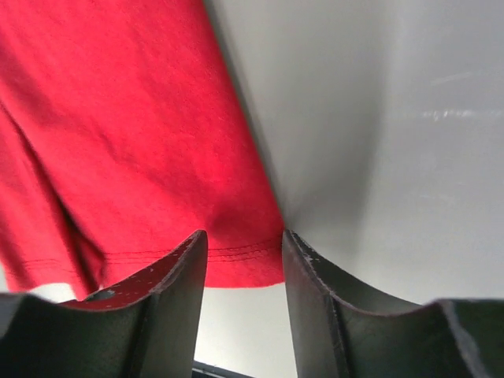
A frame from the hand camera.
Q1. Lateral shift needed to align the end effector with the crimson cloth at pixel (x=128, y=153) (millimetres)? A rough figure will do.
A1. Left by 58 millimetres.

Q2. How far ahead of your fingertips is the crimson cloth at pixel (x=128, y=153), counting only the way the gripper faces (millimetres)? A rough figure will do.
A2. Approximately 34 millimetres.

